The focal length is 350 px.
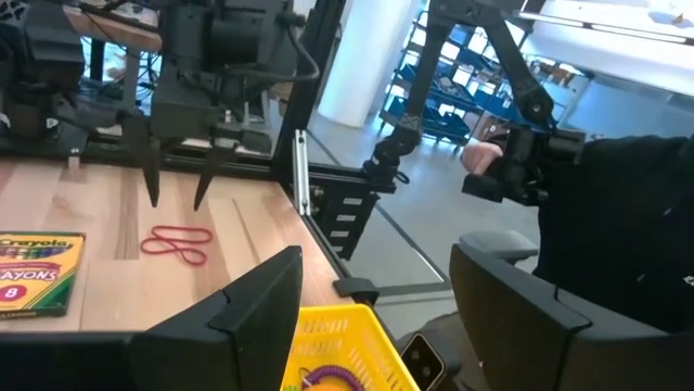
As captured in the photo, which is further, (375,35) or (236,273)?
(375,35)

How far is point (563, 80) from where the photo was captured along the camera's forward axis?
464.5cm

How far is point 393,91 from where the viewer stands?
4.747 meters

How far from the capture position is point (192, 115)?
32.6 centimetres

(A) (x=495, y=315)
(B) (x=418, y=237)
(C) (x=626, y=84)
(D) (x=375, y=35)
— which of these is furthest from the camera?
(C) (x=626, y=84)

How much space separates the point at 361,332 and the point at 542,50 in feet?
18.449

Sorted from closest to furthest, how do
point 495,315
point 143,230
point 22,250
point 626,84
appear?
point 495,315 < point 22,250 < point 143,230 < point 626,84

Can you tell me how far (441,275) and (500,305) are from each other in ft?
7.612

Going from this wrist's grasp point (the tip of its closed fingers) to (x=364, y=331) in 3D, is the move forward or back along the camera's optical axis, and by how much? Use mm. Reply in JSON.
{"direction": "forward", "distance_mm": 228}

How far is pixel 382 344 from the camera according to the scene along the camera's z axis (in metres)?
0.316

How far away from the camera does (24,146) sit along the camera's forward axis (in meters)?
0.452

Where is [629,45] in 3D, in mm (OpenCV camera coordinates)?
(3298, -1809, 4085)

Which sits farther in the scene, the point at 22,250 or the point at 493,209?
the point at 493,209

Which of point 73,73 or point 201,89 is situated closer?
point 201,89

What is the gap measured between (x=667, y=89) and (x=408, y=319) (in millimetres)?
4243

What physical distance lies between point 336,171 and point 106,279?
48.7 centimetres

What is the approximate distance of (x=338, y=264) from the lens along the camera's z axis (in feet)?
1.624

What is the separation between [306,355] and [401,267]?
192.1 cm

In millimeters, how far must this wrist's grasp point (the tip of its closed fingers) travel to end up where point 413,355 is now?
280

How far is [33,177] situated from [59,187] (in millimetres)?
35

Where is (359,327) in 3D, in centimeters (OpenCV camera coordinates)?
(1.0, 12.5, 34.2)

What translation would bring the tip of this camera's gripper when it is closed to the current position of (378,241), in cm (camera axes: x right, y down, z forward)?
(19.1, 27.1, 228.6)

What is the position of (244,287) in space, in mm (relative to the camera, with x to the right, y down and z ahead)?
(-22, 19, 74)

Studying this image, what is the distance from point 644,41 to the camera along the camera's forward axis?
3.968 metres

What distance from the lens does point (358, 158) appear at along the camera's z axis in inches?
140.31

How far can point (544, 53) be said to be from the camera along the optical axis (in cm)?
477.7

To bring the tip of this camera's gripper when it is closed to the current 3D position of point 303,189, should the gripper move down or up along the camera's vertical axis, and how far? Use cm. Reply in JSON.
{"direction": "up", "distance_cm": 3.5}
